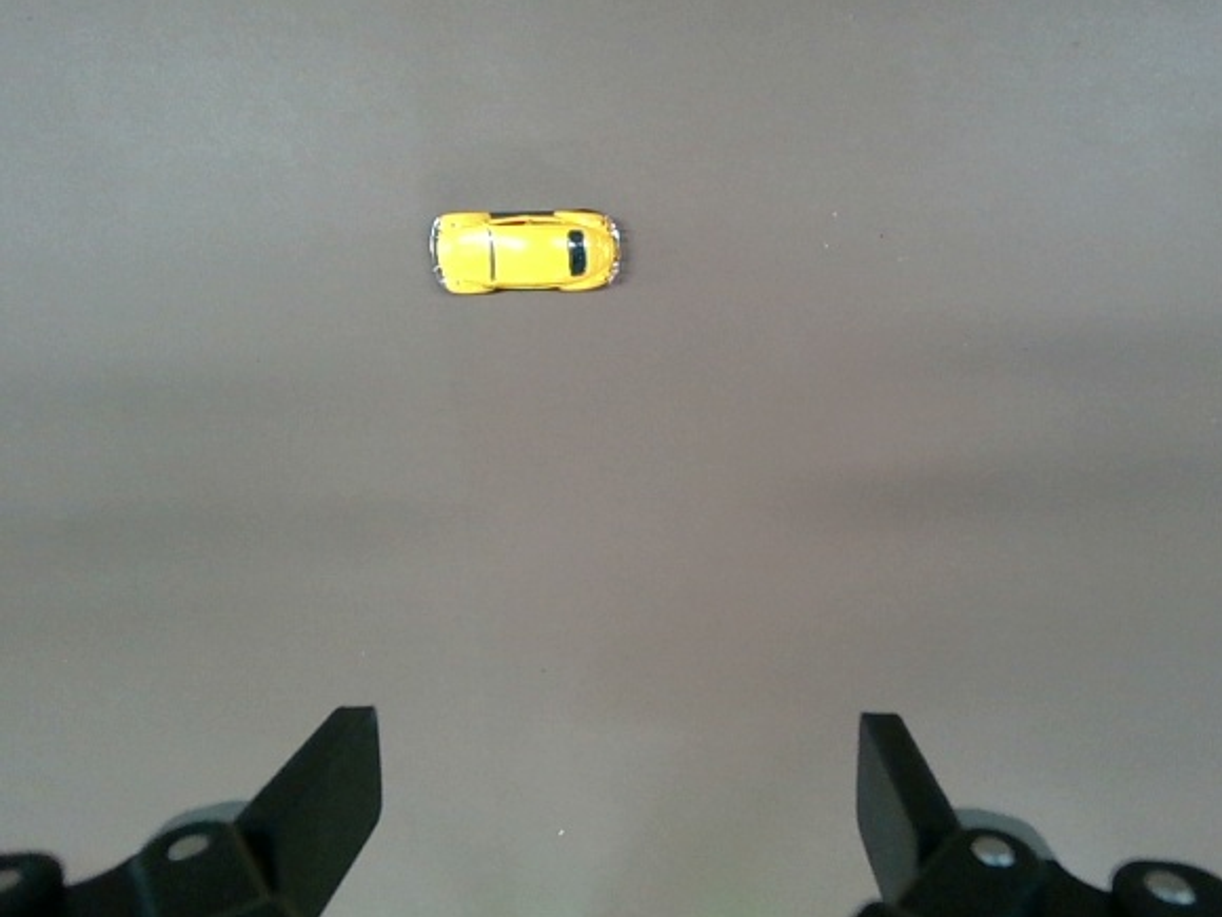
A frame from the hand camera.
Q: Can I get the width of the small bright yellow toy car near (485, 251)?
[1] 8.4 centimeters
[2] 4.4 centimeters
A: 2
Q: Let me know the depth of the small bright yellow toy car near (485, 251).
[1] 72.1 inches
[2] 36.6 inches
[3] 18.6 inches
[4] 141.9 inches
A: 3
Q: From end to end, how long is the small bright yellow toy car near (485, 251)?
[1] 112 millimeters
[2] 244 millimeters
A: 1
